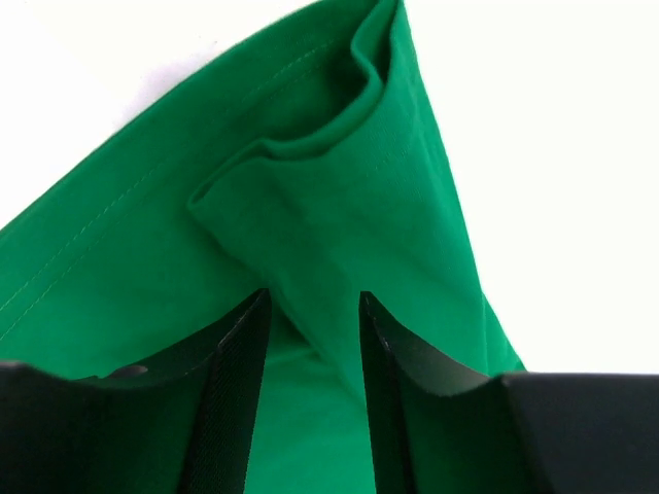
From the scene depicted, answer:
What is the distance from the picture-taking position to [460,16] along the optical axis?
0.488 ft

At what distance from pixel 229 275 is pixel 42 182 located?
0.211ft

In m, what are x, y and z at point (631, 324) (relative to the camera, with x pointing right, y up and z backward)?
(0.219, -0.054, -0.287)

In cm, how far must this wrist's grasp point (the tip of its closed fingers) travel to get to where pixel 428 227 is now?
5.3

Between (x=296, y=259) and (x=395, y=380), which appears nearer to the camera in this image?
(x=395, y=380)

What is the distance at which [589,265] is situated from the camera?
0.240m

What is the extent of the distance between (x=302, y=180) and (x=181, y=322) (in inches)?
2.82

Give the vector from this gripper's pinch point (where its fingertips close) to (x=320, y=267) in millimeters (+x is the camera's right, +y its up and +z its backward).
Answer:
(3, 11, -5)

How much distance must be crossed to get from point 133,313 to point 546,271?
21.0 cm

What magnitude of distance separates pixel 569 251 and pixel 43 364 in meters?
0.256

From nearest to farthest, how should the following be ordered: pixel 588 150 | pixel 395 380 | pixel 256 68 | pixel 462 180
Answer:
pixel 395 380 → pixel 256 68 → pixel 462 180 → pixel 588 150

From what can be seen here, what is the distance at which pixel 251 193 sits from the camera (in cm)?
13.4

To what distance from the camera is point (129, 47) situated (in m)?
0.114

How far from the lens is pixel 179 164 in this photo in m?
0.127

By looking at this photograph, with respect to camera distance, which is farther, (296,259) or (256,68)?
(296,259)

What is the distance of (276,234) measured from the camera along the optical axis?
14.3cm

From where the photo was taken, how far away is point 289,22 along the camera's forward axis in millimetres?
118

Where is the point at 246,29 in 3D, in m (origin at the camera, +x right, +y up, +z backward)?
(-0.025, 0.068, -0.124)

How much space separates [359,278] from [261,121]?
71mm

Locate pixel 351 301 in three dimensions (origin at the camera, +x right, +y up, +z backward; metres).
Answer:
(0.010, -0.021, -0.165)

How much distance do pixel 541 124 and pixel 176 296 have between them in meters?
0.174

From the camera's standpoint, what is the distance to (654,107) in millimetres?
209

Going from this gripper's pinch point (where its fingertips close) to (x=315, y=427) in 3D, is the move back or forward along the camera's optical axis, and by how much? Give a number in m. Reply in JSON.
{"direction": "forward", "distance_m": 0.052}

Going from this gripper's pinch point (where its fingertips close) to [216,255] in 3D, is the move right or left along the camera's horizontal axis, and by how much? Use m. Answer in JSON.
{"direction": "left", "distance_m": 0.034}

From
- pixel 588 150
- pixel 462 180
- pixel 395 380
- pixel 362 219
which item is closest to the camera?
pixel 395 380

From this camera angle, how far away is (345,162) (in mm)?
130

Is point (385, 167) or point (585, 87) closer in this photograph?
point (385, 167)
